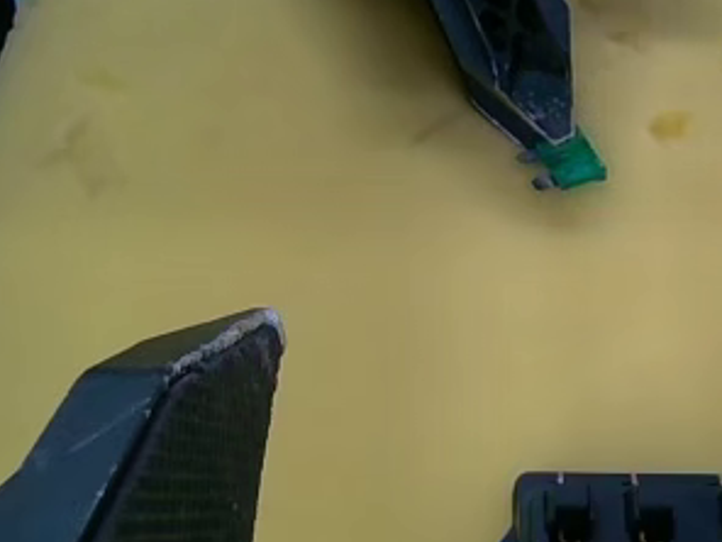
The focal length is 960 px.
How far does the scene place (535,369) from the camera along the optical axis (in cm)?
20.7

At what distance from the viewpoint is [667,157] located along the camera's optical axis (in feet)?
0.766

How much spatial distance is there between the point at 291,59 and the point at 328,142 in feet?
0.101

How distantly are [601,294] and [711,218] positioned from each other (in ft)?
0.118

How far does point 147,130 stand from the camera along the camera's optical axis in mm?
254

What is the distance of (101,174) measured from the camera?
0.248 metres

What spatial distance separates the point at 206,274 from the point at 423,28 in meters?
0.093

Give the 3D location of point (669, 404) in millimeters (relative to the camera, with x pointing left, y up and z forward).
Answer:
(-67, -29, 200)

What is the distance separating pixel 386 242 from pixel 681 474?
0.087m

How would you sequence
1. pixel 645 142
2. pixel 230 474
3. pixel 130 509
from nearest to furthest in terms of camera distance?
1. pixel 130 509
2. pixel 230 474
3. pixel 645 142

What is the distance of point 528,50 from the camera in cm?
23.4

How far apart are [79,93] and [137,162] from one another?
3.0cm

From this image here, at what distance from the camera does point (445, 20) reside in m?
0.238

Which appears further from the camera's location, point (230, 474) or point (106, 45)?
point (106, 45)

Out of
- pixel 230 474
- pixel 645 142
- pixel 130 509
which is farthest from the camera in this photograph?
pixel 645 142

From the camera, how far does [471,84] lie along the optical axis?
242mm

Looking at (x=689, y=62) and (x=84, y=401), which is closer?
(x=84, y=401)

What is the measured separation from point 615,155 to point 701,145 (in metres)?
0.023

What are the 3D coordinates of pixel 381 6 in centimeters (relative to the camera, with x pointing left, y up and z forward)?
(-0.6, 7.4, 26.9)

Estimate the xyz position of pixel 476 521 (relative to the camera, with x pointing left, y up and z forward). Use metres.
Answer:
(-0.024, -0.051, 0.192)

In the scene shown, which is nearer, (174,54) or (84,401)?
(84,401)

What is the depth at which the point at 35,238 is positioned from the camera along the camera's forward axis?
0.790 ft

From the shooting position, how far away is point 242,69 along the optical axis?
0.856 ft
